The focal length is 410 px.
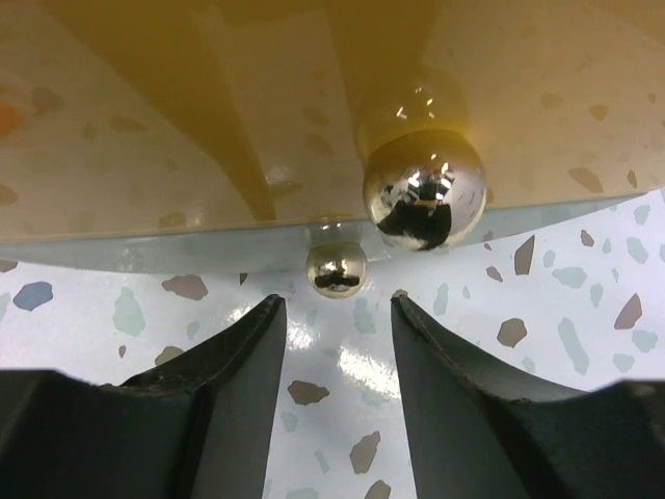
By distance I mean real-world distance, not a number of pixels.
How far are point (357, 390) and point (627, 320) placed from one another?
0.168 meters

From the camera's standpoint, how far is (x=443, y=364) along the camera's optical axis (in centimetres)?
8.4

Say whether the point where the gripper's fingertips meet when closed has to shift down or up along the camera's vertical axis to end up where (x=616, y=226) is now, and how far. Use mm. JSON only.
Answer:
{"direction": "up", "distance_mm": 37}

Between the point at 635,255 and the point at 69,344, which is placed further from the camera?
the point at 635,255

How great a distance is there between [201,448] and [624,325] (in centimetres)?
25.8

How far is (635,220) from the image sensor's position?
0.842 ft

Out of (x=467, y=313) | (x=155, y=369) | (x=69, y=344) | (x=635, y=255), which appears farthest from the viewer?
(x=635, y=255)

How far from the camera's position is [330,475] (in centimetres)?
19.0

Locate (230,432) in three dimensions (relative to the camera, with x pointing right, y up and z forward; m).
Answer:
(-0.022, -0.035, 0.080)

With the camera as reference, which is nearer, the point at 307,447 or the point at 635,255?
the point at 307,447

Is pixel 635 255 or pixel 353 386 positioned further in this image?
pixel 635 255

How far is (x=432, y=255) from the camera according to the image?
8.84 inches

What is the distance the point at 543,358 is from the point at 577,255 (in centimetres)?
6.7

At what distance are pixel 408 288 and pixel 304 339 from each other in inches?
2.40

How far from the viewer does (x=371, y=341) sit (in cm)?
20.7

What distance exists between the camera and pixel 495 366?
83mm

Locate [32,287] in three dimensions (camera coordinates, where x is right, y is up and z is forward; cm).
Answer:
(-13.9, -1.4, 18.2)

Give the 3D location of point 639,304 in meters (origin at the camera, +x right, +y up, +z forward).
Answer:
(0.180, -0.029, 0.244)

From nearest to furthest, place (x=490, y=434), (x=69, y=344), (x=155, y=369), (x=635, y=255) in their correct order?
(x=490, y=434) → (x=155, y=369) → (x=69, y=344) → (x=635, y=255)

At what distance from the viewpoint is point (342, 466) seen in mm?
192

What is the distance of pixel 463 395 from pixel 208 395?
42mm

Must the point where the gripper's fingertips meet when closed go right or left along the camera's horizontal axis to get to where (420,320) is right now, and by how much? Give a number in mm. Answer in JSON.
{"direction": "right", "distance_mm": 24}

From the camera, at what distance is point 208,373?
0.080m

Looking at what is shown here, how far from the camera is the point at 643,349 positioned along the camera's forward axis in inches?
9.36

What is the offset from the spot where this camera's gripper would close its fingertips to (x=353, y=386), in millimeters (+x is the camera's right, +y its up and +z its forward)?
(8, -46, 52)

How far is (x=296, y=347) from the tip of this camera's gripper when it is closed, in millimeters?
60
